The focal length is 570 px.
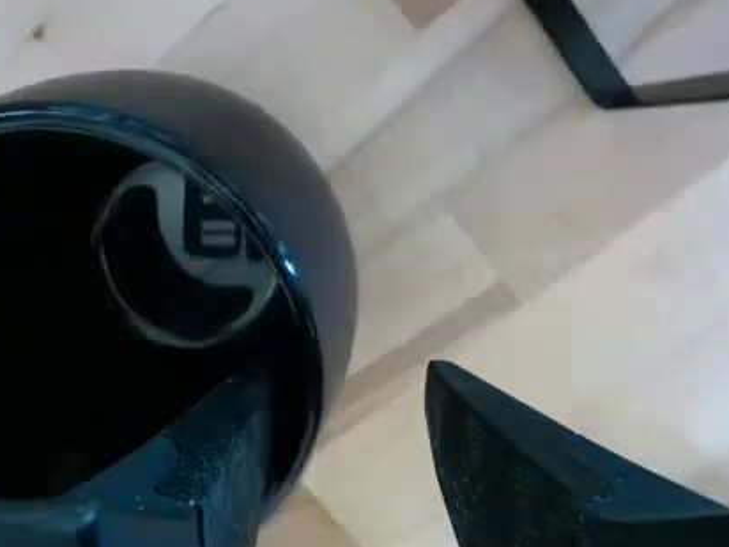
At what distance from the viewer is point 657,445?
8.93 inches

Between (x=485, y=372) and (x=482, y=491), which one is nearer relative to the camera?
(x=482, y=491)

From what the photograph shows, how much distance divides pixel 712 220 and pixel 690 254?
1.3 centimetres

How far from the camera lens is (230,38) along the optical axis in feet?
0.584

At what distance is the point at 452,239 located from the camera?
0.200 metres

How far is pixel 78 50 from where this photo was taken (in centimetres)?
17.4

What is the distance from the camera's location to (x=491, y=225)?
0.658 feet

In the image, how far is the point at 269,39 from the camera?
0.588 ft

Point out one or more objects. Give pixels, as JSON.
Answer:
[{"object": "black mug", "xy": [78, 294]}]

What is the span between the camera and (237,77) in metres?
0.181

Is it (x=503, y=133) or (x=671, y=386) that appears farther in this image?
(x=671, y=386)

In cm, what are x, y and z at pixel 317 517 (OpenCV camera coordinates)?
(-1.9, 9.6, 22.3)

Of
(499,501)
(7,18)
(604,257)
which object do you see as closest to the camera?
(499,501)

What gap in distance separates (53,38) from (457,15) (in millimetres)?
128

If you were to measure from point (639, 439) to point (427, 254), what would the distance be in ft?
0.358

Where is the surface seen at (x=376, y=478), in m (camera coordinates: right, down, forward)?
(0.004, 0.079, 0.221)

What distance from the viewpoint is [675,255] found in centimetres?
20.9

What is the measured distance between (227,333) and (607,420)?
14.4cm
